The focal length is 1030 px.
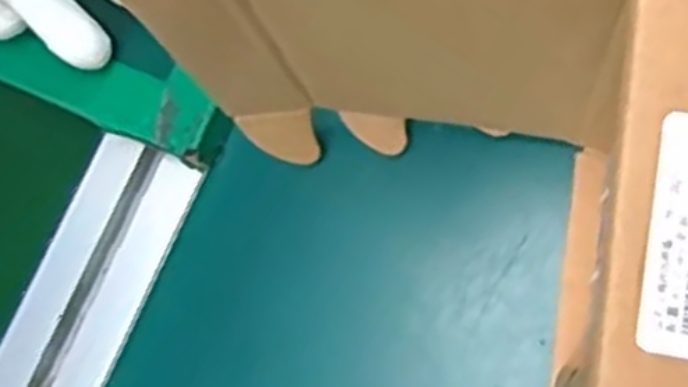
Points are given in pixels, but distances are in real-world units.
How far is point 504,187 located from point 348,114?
0.052m

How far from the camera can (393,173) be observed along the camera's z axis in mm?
319

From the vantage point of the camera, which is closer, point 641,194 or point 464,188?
point 641,194

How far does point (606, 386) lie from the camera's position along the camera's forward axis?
16.1 centimetres

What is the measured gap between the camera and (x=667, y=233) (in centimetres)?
16.4

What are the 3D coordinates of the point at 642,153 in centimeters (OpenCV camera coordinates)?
(4.9, -0.6, 16.6)

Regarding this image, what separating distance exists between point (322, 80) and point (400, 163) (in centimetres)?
3.7

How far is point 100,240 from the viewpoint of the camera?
0.362m

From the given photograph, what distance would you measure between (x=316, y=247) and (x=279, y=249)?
0.012 meters

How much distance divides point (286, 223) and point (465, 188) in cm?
5.9

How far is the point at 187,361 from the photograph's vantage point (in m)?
0.333

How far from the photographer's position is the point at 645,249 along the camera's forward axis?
164 millimetres

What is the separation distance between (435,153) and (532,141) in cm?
3.1

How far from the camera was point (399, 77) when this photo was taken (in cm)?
30.3

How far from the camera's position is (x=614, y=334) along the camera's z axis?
0.532 feet

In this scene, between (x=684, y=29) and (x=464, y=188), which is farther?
(x=464, y=188)

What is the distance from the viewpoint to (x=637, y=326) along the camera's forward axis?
162 millimetres

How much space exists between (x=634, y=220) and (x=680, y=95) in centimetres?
2.3

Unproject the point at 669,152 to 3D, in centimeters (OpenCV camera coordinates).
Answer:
(5.4, -0.7, 16.6)

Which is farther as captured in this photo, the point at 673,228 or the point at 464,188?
the point at 464,188

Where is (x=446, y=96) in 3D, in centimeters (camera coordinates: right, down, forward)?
(3.1, -2.9, 30.2)
